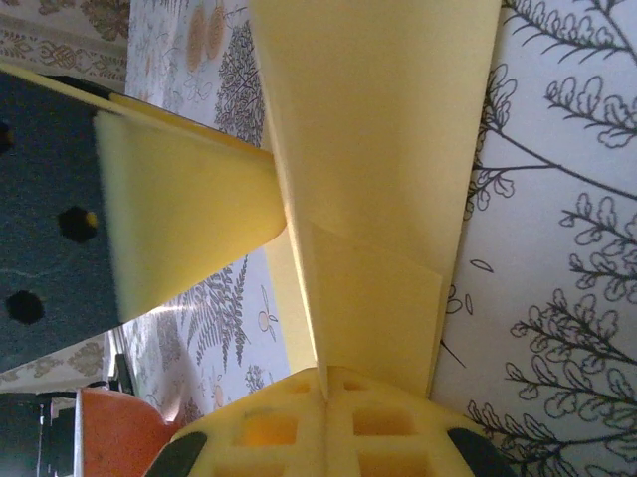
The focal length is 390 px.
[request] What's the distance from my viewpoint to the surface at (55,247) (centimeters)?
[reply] 6.2 cm or so.
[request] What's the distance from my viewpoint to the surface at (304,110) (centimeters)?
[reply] 10.5 cm or so.
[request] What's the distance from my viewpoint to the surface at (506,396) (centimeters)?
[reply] 6.8 cm or so.
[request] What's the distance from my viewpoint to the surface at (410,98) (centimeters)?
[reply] 8.3 cm or so.
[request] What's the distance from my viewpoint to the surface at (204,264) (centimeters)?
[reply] 7.2 cm or so.
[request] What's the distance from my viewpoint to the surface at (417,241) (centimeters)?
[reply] 8.3 cm or so.
